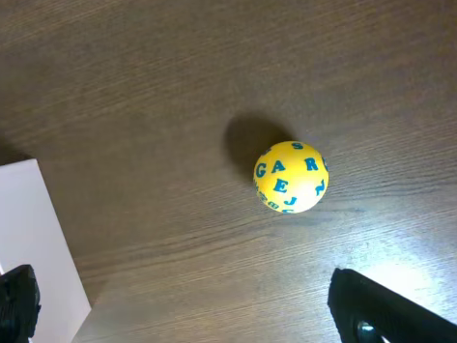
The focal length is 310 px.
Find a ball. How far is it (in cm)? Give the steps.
Position in the image: (290, 180)
Edge pixels: (254, 177), (328, 177)
Apparent span = 328 − 254 = 74 px
Physical span ≈ 6.2 cm
Distance from the camera = focal length × physical span / apparent span = 310 × 6.2 / 74 = 26.0 cm
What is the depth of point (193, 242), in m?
0.34
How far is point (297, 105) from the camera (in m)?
0.31
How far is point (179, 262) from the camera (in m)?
0.35
